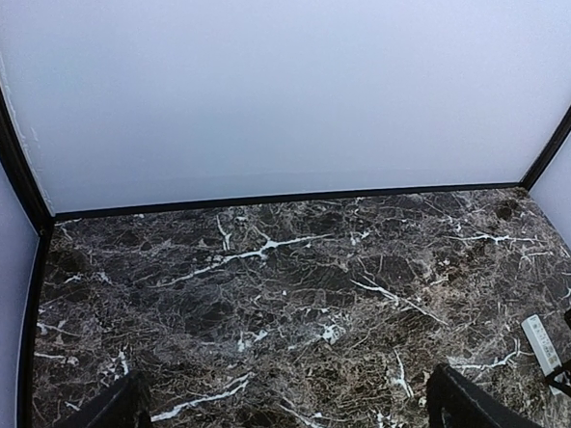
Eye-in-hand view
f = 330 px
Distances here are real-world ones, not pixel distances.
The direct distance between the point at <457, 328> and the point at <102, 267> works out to 53.9cm.
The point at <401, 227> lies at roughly 57.2cm from the camera.
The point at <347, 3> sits 36.8cm from the camera.
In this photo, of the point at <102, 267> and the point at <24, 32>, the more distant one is the point at <102, 267>.
